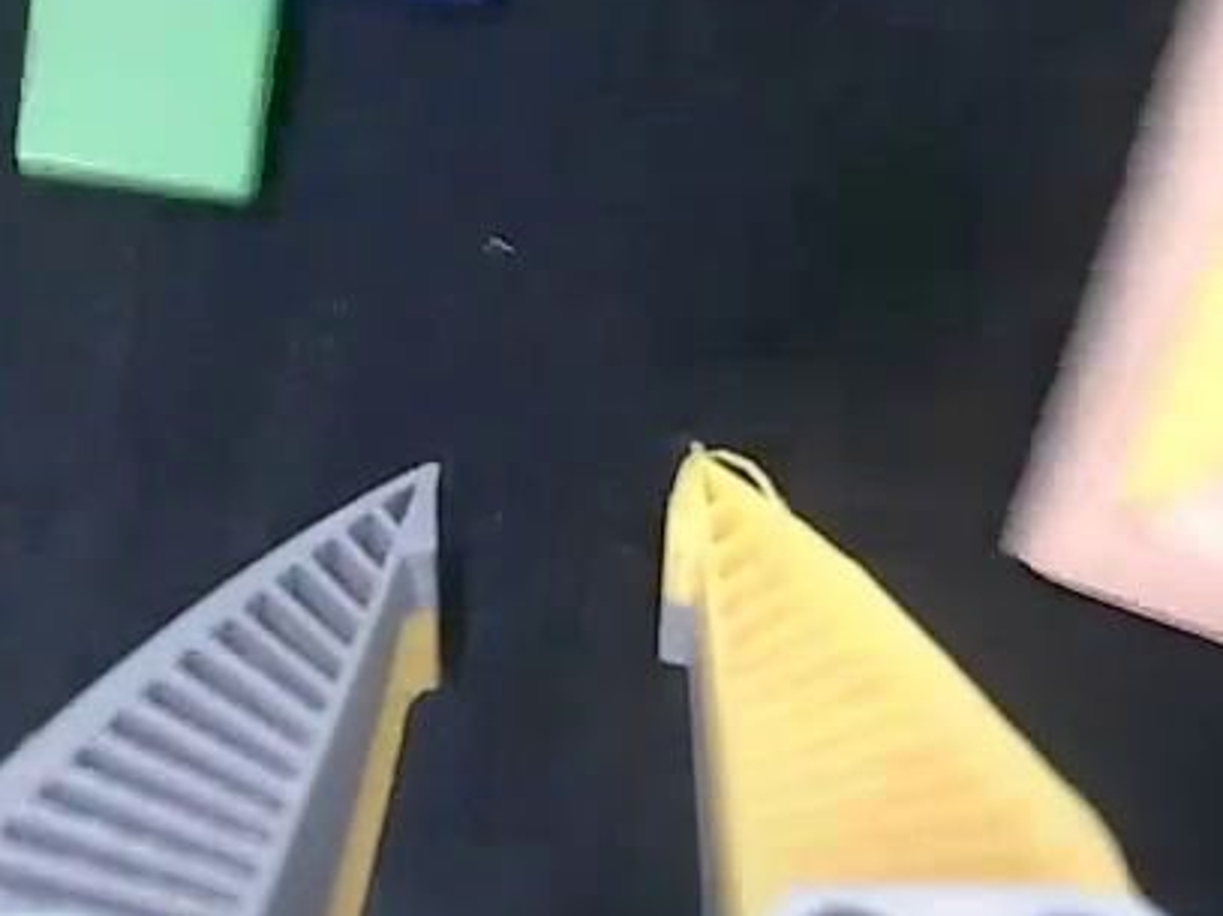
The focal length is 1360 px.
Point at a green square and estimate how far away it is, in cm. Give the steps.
Pixel: (151, 31)
Opposite edges: (28, 49), (267, 74)
Size in the image = √((267 - 28)² + (74 - 49)²) = 240 px
Real size ≈ 3.4 cm
Depth = focal length · real size / size in the image = 1360 · 3.4 / 240 = 19.3 cm
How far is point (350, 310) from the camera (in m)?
0.205
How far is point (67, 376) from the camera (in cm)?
20.5
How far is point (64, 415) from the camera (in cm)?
20.6
